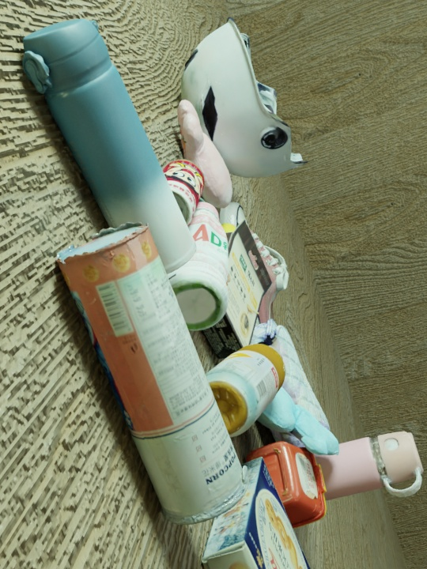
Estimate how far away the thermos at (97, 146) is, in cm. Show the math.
Opposite edges: (51, 25), (168, 273)
Actual size parallel to the image plane ≈ 22.7 cm
Size in pixels = √((168 - 51)² + (273 - 25)²) = 274 px
Focal length ≈ 730 px
Distance = focal length · actual size / size in pixels = 730 · 22.7 / 274 = 60.5 cm
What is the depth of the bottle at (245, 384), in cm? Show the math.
Opposite edges: (231, 354), (256, 421)
Actual size parallel to the image plane ≈ 7.7 cm
Size in pixels = √((256 - 231)² + (421 - 354)²) = 72 px
Distance = focal length · actual size / size in pixels = 730 · 7.7 / 72 = 78.1 cm
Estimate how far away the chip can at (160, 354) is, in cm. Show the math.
Opposite edges: (99, 232), (219, 514)
Actual size parallel to the image plane ≈ 22.3 cm
Size in pixels = √((219 - 99)² + (514 - 232)²) = 306 px
Distance = focal length · actual size / size in pixels = 730 · 22.3 / 306 = 53.2 cm
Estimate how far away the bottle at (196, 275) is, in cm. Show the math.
Opposite edges: (200, 201), (197, 330)
Actual size parallel to the image plane ≈ 14.0 cm
Size in pixels = √((200 - 197)² + (330 - 201)²) = 129 px
Distance = focal length · actual size / size in pixels = 730 · 14.0 / 129 = 79.2 cm
